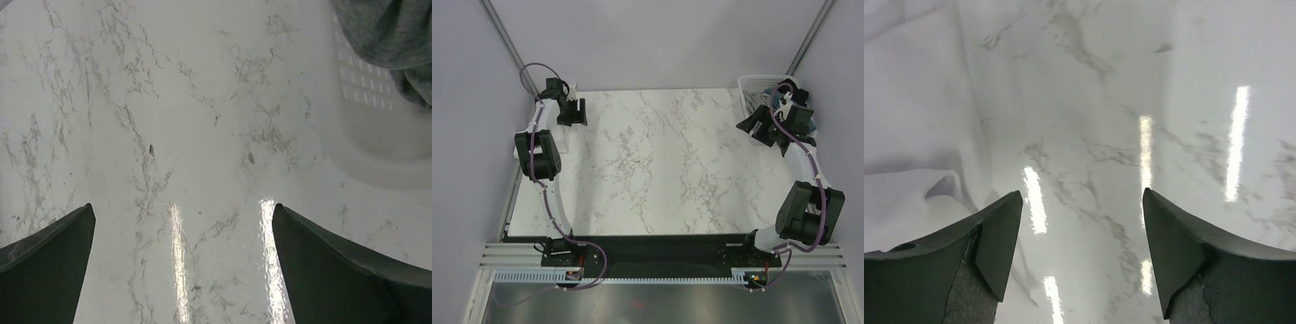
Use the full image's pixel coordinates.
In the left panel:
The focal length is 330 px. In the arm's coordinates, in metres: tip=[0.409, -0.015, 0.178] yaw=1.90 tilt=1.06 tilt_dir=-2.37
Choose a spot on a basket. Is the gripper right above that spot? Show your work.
Basket: at (389, 155)
Where the gripper would land: (298, 198)
Gap right in the picture ≈ 0.077 m
Gap up in the picture ≈ 0.027 m
Picture right, in the arm's axes = (cos(yaw), sin(yaw)) = (cos(1.90), sin(1.90)) = (-0.323, 0.946)
Picture up, in the arm's axes = (-sin(yaw), cos(yaw)) = (-0.946, -0.323)
Move = gap right · picture right + gap up · picture up = 0.077 · (-0.323, 0.946) + 0.027 · (-0.946, -0.323) = (-0.050, 0.064) m
Target = tip + move = (0.409, -0.015) + (-0.050, 0.064) = (0.359, 0.049) m
Length of the move = √((-0.050)² + 0.064²) = 0.081 m
Lined up (within 0.02 m)? 0.081 ≥ 0.02, so no
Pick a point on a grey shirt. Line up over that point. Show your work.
Grey shirt: at (389, 25)
Where the gripper would land: (298, 198)
Gap right in the picture ≈ 0.077 m
Gap up in the picture ≈ 0.097 m
Picture right, in the arm's axes = (cos(yaw), sin(yaw)) = (cos(1.90), sin(1.90)) = (-0.323, 0.946)
Picture up, in the arm's axes = (-sin(yaw), cos(yaw)) = (-0.946, -0.323)
Move = gap right · picture right + gap up · picture up = 0.077 · (-0.323, 0.946) + 0.097 · (-0.946, -0.323) = (-0.117, 0.042) m
Target = tip + move = (0.409, -0.015) + (-0.117, 0.042) = (0.292, 0.027) m
Length of the move = √((-0.117)² + 0.042²) = 0.124 m
Lined up already (within 0.02 m)? 0.124 ≥ 0.02, so no
